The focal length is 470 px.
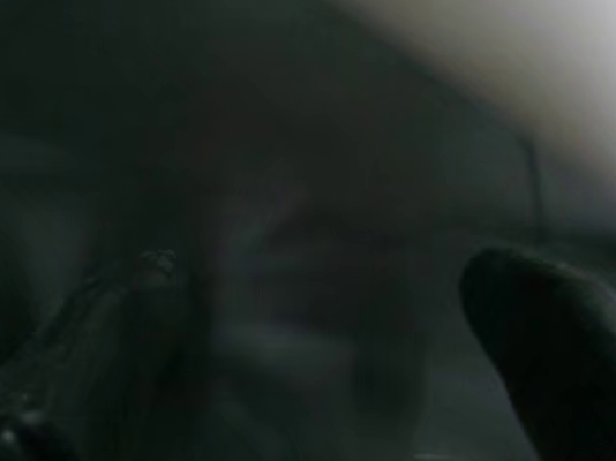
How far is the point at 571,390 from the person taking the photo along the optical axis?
0.220 ft

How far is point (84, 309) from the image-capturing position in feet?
0.208

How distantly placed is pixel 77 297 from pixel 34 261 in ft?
0.110

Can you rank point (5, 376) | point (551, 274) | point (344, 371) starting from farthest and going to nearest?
point (344, 371)
point (551, 274)
point (5, 376)

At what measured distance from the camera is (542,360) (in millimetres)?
74

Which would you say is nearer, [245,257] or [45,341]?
[45,341]

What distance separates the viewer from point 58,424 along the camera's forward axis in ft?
0.178

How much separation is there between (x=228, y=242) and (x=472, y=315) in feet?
0.181

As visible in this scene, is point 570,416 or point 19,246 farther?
point 19,246

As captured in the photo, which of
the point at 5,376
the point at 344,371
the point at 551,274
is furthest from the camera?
the point at 344,371

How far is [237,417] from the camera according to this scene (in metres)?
0.101

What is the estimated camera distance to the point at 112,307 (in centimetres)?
6.7

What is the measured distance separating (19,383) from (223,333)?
54 millimetres

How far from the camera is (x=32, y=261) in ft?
0.295

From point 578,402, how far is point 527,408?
12mm

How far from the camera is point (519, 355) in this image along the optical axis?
8.0 cm

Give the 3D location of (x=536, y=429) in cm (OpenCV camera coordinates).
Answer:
(3.6, 3.1, 7.3)

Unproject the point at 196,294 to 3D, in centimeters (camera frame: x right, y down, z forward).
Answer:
(-2.5, 1.4, 10.4)

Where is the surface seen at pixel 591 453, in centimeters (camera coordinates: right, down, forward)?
(3.7, 2.9, 6.2)

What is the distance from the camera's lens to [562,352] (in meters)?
0.070

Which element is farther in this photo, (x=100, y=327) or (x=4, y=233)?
(x=4, y=233)

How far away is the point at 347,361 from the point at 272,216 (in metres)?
0.038
